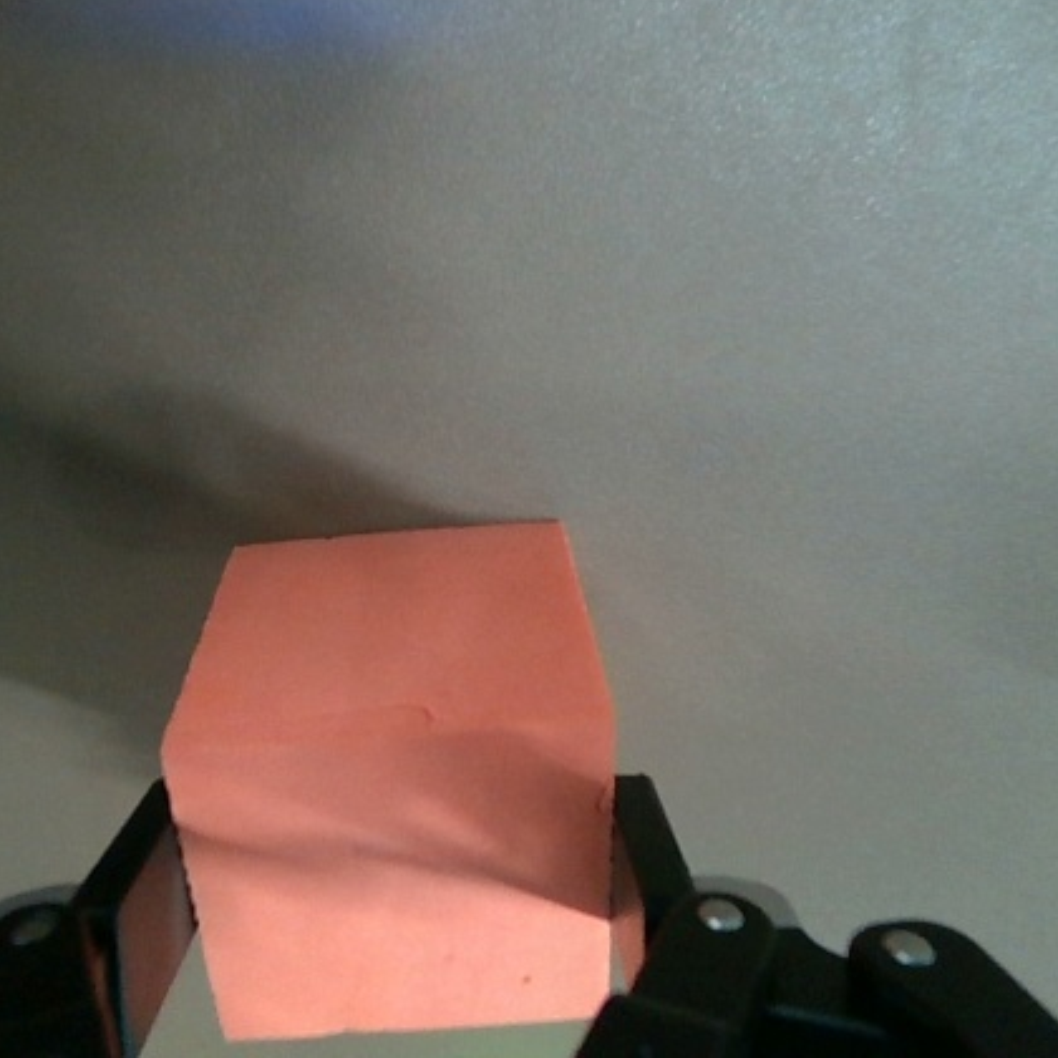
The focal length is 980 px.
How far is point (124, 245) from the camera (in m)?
0.160
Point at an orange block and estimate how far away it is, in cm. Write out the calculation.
Location: (389, 749)
Edges: (172, 797), (612, 767)
Size in the image = sqrt((612 - 172)**2 + (797 - 767)**2) = 441 px
Physical size ~ 5.9 cm
Depth = focal length * physical size / size in the image = 980 * 5.9 / 441 = 13.1 cm
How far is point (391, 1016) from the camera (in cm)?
14.7
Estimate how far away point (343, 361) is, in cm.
16.9
